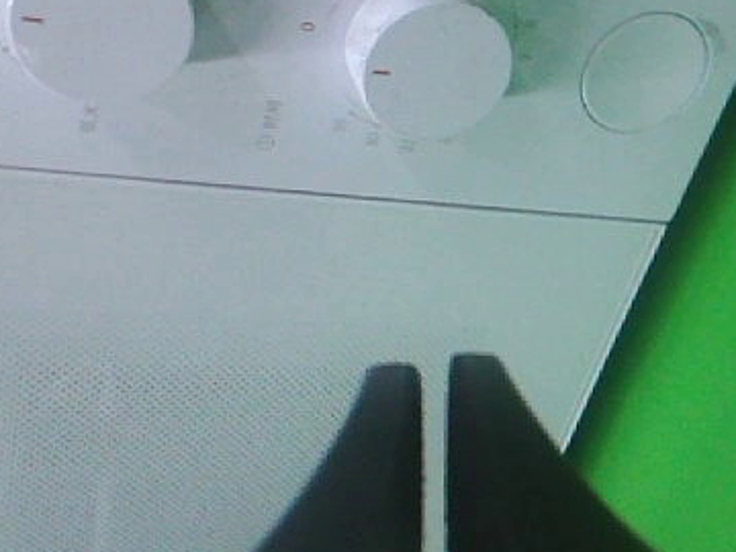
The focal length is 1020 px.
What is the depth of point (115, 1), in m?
0.204
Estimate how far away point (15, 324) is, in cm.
25.8
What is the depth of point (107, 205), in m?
0.246
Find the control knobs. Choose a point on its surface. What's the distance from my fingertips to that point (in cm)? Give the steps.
Where the fingertips would meet: pixel (413, 433), depth ≈ 12.0 cm
Control knobs: pixel (430, 54), depth ≈ 22.8 cm
Ahead = object depth - fingertip depth = 22.8 - 12.0 = 10.8 cm
Right of the fingertips ≈ 0.4 cm
Down from the fingertips ≈ -5.7 cm
Straight-line distance = √(ahead² + right² + down²) = √(10.8² + 0.4² + (-5.7)²) = 12.2 cm
